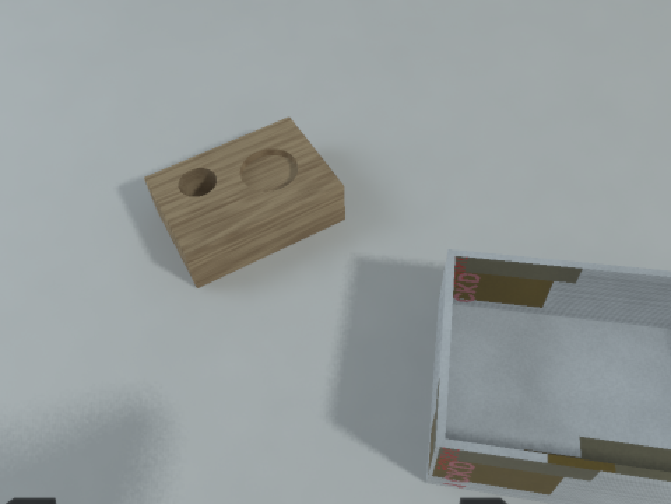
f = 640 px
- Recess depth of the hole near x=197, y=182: 1.3 cm
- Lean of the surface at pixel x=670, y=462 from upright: 90°
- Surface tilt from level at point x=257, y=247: 90°
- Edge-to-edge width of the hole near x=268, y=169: 2.2 cm
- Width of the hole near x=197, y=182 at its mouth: 1.4 cm
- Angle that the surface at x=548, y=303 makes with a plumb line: 0°
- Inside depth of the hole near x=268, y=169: 0.3 cm
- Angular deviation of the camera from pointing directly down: 36°
